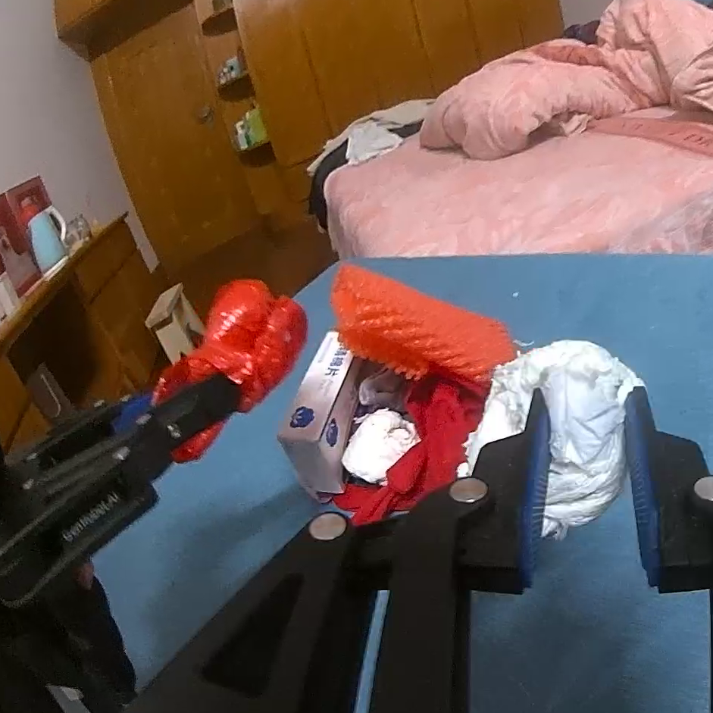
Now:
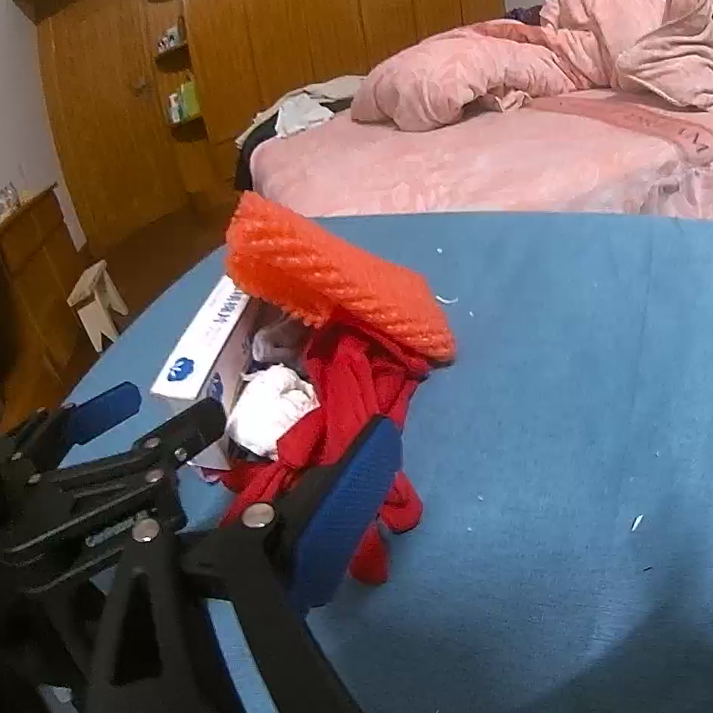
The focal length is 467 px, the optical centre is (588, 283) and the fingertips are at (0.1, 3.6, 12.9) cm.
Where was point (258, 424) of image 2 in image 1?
[370, 458]
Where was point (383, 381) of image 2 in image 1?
[474, 419]
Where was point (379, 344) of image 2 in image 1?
[469, 390]
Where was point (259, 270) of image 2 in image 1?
[366, 339]
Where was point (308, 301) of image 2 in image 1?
[409, 360]
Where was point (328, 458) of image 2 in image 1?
[431, 483]
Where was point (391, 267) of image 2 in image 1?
[475, 320]
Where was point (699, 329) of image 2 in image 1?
out of view
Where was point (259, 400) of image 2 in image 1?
[370, 439]
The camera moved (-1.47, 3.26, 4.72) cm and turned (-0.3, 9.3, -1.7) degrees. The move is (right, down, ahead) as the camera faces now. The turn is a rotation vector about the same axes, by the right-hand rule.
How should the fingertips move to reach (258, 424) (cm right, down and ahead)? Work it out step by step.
In image 1: (370, 458)
Lens distortion: noticeable, but triangulation still works here
Corrected for the turn = (370, 458) rotated by (0.3, -9.3, 1.7) degrees = (264, 464)
Shift in y = 464 − 424 = 40 px
Pixels from centre = 464 − 283 = 181 px
Depth = (focal length × move down − pixels from centre × move ahead) / shift = (467 × 3.26 − 181 × 4.72) / 40 = (1522.42 − 854.32) / 40 = 668.1 / 40 = 16.7 cm
Right of the camera ≈ -15.1 cm
Down from the camera ≈ 6.4 cm
Offset = (right, down, depth) − fingertips = (-15.1, 6.4, 16.7) − (0.1, 3.6, 12.9) = (-15.2, 2.8, 3.8) cm
Between the fingers? no
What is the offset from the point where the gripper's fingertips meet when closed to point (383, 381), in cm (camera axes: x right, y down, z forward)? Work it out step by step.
In image 1: (474, 419)
Lens distortion: noticeable, but triangulation still works here
Corrected for the turn = (474, 419) rotated by (0.3, -9.3, 1.7) degrees = (386, 419)
Shift in y = 419 − 381 = 38 px
Pixels from centre = 419 − 283 = 136 px
Depth = (focal length × move down − pixels from centre × move ahead) / shift = (467 × 3.26 − 136 × 4.72) / 38 = (1522.42 − 641.92) / 38 = 880.5 / 38 = 23.2 cm
Right of the camera ≈ -11.0 cm
Down from the camera ≈ 5.3 cm
Offset = (right, down, depth) − fingertips = (-11.0, 5.3, 23.2) − (0.1, 3.6, 12.9) = (-11.1, 1.7, 10.3) cm
Between the fingers? no
